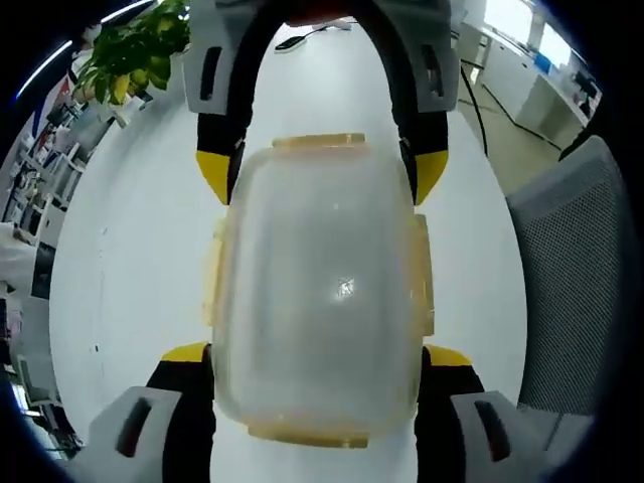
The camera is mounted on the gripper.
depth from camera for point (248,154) 22.7 centimeters
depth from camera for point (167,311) 17.9 centimeters
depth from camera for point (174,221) 21.1 centimeters
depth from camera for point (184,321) 17.3 centimeters
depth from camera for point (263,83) 28.6 centimeters
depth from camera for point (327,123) 22.7 centimeters
